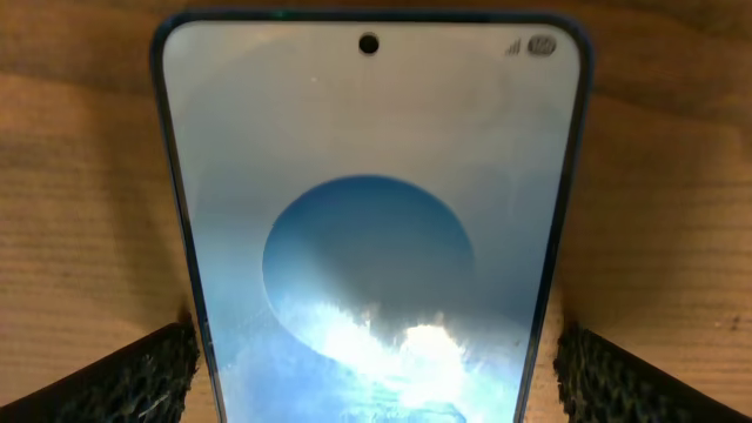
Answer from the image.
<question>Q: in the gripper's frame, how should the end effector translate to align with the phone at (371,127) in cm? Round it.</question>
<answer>0 centimetres left, then 6 centimetres up.</answer>
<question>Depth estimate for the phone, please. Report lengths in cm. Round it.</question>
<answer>Around 7 centimetres.</answer>
